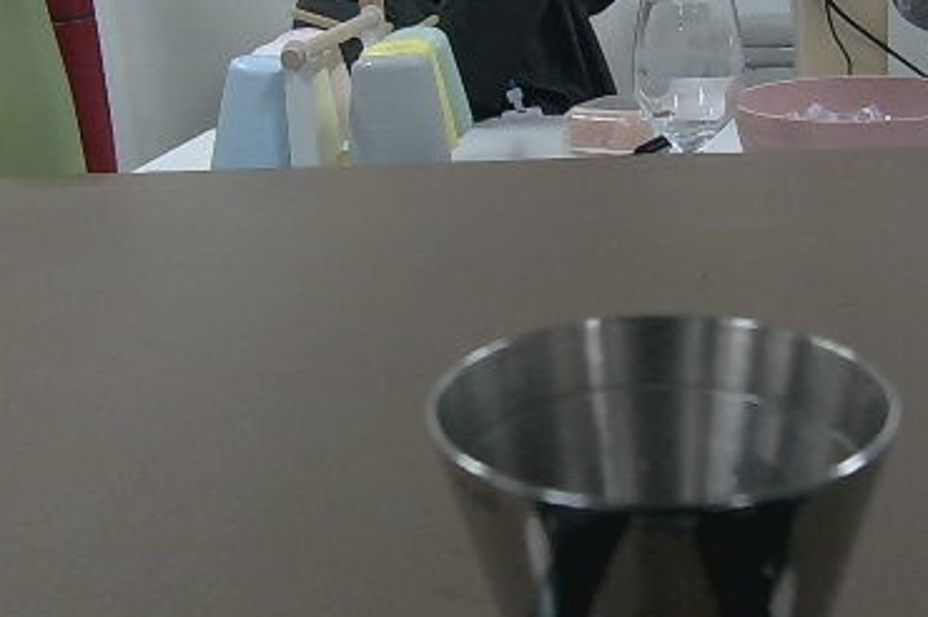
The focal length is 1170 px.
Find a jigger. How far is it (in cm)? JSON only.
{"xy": [663, 472], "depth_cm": 13.6}
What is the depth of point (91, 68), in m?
0.885
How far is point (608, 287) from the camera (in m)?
0.502
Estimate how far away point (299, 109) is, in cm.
80.6
